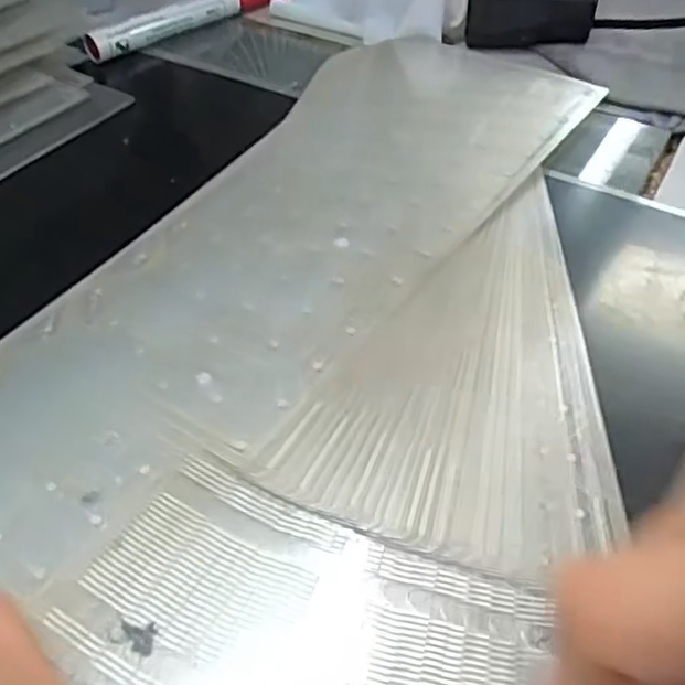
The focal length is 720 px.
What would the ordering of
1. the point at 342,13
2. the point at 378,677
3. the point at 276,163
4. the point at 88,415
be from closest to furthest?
the point at 378,677, the point at 88,415, the point at 276,163, the point at 342,13

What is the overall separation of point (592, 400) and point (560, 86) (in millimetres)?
200

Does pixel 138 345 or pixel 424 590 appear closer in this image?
pixel 424 590

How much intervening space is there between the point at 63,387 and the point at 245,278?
0.072 metres

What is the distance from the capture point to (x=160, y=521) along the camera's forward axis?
7.84 inches

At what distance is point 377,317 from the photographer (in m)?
0.248

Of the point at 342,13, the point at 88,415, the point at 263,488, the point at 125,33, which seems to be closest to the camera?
the point at 263,488

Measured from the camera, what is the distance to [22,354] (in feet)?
0.821

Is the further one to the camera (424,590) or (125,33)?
(125,33)

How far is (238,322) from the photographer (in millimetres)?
249

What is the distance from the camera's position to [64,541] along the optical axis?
0.644 ft

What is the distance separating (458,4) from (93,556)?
0.358 metres

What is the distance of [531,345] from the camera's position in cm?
24.8

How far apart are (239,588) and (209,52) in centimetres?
35.6

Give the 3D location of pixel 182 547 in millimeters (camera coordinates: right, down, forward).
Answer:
(-43, 55, 194)

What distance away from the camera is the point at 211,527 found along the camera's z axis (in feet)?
0.647

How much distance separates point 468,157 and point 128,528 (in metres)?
0.212

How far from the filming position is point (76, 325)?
258 mm

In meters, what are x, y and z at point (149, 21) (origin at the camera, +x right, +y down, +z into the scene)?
(-0.110, -0.183, 0.413)

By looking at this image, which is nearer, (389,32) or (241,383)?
(241,383)

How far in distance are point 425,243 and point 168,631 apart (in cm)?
16.3

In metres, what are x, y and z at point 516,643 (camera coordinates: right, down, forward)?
(0.044, 0.075, 0.180)

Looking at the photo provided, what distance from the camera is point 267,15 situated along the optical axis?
0.452 m
